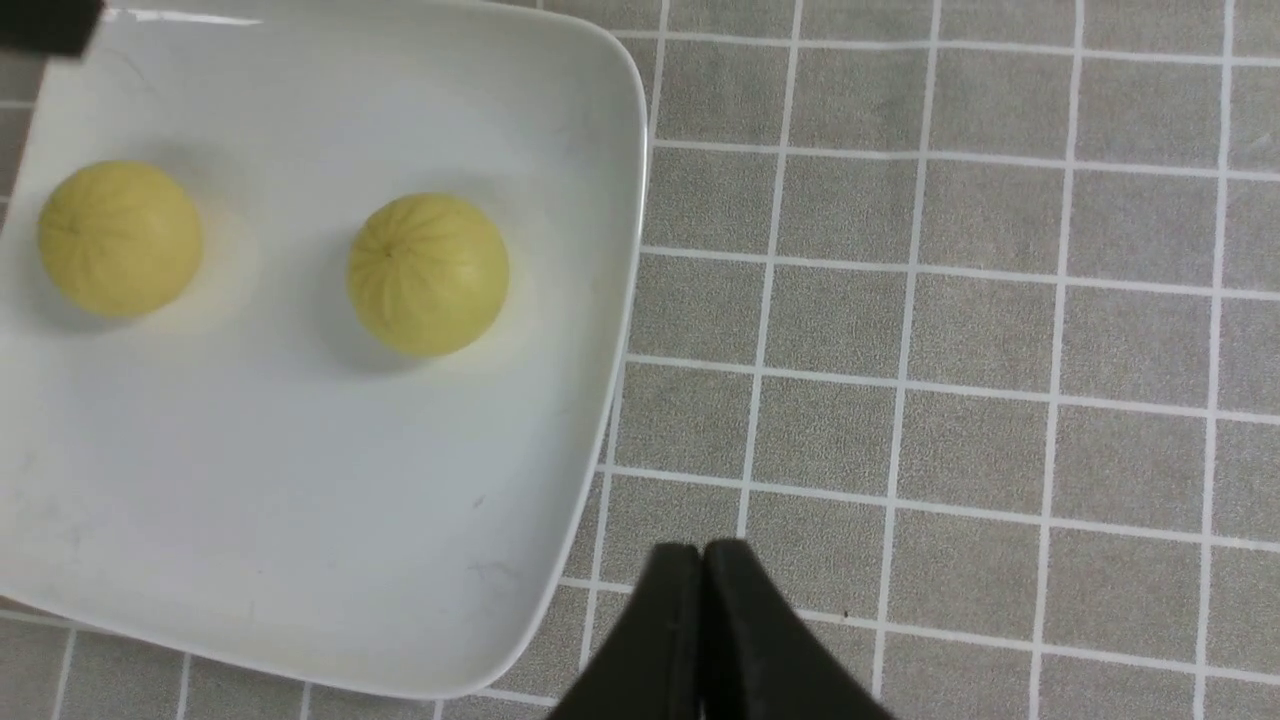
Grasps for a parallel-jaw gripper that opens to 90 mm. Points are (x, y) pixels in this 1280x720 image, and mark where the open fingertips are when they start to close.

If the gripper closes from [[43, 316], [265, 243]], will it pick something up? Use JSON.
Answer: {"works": true}

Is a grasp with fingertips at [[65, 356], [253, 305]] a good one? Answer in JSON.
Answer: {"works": false, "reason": "slips"}

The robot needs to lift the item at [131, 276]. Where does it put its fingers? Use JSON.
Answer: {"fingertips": [[102, 345], [192, 155]]}

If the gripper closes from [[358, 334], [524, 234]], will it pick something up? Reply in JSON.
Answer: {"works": true}

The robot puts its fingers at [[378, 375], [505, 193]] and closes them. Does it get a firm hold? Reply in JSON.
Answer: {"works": true}

